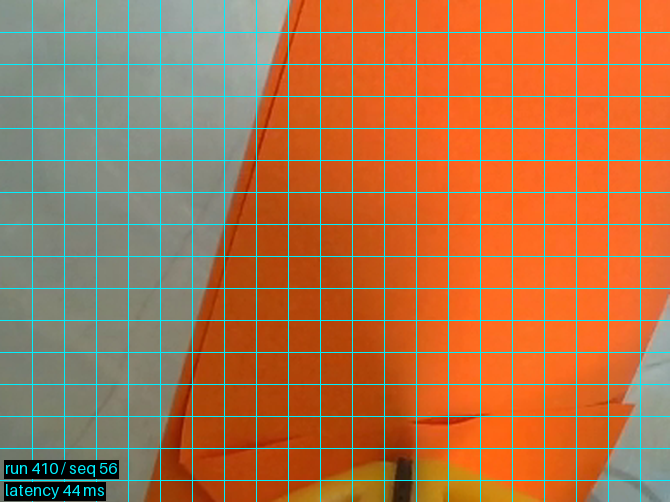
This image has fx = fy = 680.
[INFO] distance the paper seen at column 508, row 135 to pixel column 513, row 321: 1.2 in
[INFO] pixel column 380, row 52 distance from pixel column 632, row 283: 3.0 in
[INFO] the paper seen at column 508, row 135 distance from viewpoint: 3.2 in
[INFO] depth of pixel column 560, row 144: 3.5 in
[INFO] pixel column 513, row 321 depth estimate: 3.8 in
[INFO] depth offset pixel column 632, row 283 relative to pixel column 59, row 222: 2.6 in
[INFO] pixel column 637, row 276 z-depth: 4.7 in
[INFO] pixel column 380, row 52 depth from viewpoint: 2.5 in
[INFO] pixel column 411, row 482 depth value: 3.2 in
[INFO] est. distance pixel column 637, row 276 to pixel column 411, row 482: 2.5 in
